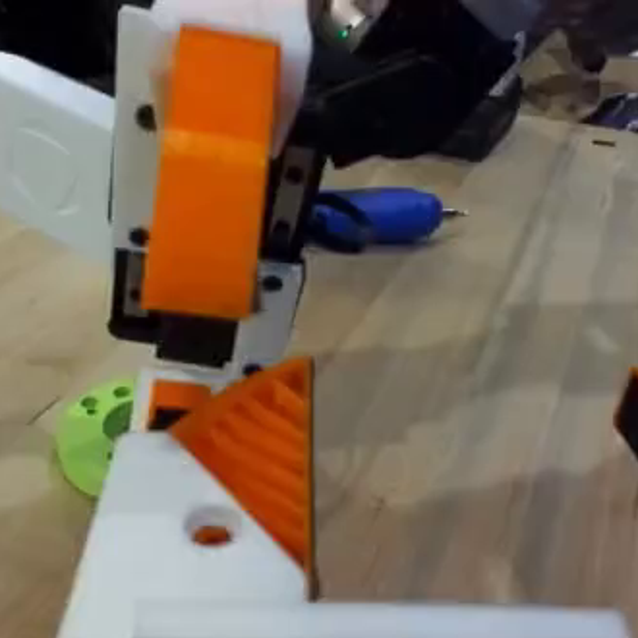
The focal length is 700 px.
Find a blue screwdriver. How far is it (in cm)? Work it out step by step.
Location: (366, 215)
Opposite edges: (386, 189), (390, 244)
Size in pixels = √((390 - 386)² + (244 - 189)²) = 55 px
Physical size ≈ 4.7 cm
Depth = focal length × physical size / size in pixels = 700 × 4.7 / 55 = 59.8 cm
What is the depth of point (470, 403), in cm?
44.8
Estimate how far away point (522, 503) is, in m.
0.381
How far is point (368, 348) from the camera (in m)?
0.491
